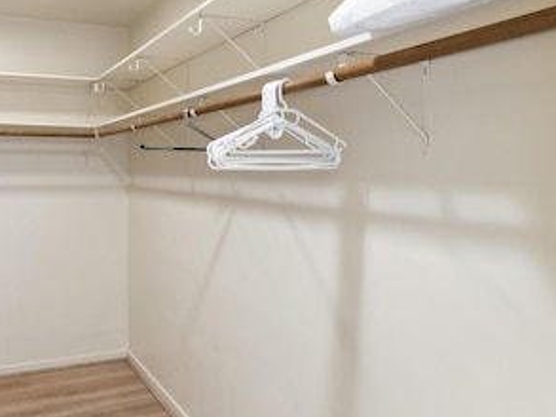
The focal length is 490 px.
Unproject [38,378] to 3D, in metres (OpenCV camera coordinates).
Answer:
(-1.63, 1.16, 3.11)

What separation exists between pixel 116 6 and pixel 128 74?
451mm

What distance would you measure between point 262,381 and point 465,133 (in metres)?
1.29

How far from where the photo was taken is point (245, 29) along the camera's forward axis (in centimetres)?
208

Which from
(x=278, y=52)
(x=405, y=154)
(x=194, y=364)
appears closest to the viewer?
(x=405, y=154)

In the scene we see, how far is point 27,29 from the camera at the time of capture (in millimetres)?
3032

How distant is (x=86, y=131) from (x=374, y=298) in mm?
2170

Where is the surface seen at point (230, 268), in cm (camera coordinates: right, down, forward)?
(-24, 27, 226)

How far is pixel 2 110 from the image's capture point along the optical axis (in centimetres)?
298

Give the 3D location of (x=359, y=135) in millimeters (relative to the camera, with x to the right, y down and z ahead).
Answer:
(232, -230, 1597)

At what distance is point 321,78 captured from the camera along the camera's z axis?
1324 millimetres

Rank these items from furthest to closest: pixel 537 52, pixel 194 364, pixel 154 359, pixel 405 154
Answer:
pixel 154 359
pixel 194 364
pixel 405 154
pixel 537 52

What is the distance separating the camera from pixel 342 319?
1.68 m

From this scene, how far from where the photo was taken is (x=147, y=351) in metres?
3.22

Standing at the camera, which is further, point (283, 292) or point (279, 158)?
point (283, 292)

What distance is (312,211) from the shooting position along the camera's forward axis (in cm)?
178

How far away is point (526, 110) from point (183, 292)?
6.55 feet

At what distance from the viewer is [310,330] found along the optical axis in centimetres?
181

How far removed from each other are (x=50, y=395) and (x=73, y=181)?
4.64ft

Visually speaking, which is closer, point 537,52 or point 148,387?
point 537,52

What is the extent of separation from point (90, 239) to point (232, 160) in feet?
7.70

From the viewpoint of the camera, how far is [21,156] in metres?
3.05

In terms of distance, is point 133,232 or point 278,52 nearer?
point 278,52
